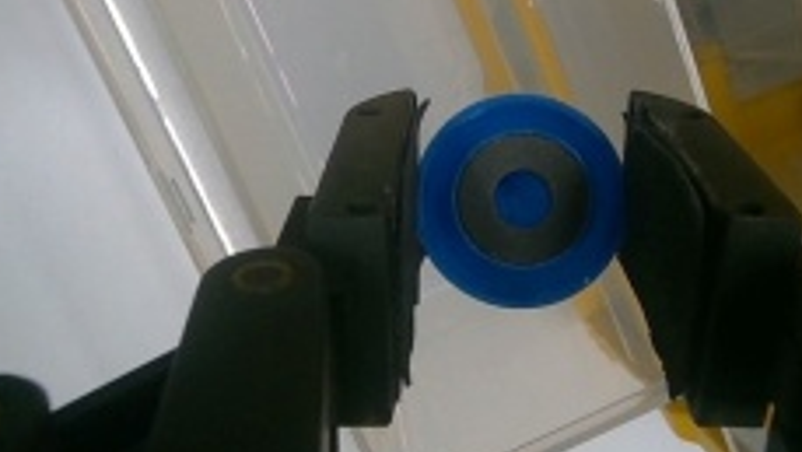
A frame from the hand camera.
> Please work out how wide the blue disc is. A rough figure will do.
2 cm
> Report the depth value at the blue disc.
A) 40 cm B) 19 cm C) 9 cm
C)
